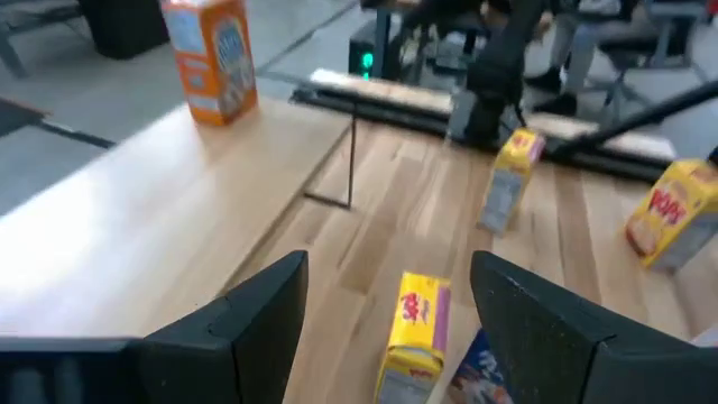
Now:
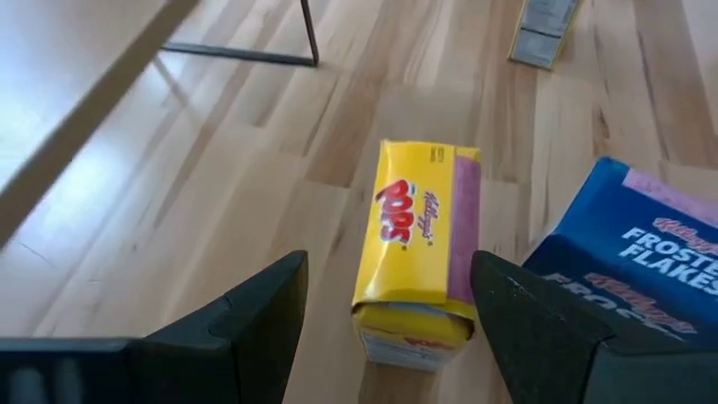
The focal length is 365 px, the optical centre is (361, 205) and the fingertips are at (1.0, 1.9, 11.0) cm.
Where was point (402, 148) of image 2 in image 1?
[413, 277]
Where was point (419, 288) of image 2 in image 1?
[420, 341]
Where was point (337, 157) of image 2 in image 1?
[359, 273]
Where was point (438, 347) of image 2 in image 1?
[425, 376]
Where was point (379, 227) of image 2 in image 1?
[402, 313]
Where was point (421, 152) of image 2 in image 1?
[423, 280]
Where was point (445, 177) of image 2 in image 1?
[434, 294]
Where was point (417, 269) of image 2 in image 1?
[419, 333]
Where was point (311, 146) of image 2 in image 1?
[342, 263]
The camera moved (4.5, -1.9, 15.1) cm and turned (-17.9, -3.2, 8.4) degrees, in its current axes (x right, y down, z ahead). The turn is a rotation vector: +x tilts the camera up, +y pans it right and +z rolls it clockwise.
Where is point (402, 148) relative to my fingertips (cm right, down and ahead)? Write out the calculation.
In image 1: (413, 277)
Lens distortion: small, but there's too little parallax to triangulate reliably
Depth by eye ~ 13.9 cm
Right of the camera = (x - centre x) * depth / focal length = (402 - 361) * 13.9 / 365 = 1.6 cm
Down from the camera = (y - centre y) * depth / focal length = (148 - 205) * 13.9 / 365 = -2.2 cm
From the fingertips = (right, down, depth) - fingertips = (1.6, -2.2, 13.9) - (1.0, 1.9, 11.0) = (0.6, -4.1, 2.9) cm
Between the fingers? no
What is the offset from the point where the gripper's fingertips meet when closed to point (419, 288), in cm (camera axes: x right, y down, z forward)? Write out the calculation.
In image 1: (420, 341)
Lens distortion: small
With the camera's turn undone = (420, 341) rotated by (17.9, 3.2, -8.4) degrees = (447, 211)
Disparity in y = 211 - 288 = -77 px
Pixels from centre = 211 - 205 = 6 px
Depth = (focal length * move down - pixels from centre * move ahead) / disparity = (365 * (-1.9) - 6 * 15.1) / (-77) = (-693.5 - 90.6) / (-77) = -784.1 / (-77) = 10.2 cm
Right of the camera = (x - centre x) * depth / focal length = (419 - 361) * 10.2 / 365 = 1.6 cm
Down from the camera = (y - centre y) * depth / focal length = (288 - 205) * 10.2 / 365 = 2.3 cm
From the fingertips = (right, down, depth) - fingertips = (1.6, 2.3, 10.2) - (1.0, 1.9, 11.0) = (0.6, 0.4, -0.8) cm
Between the fingers? yes
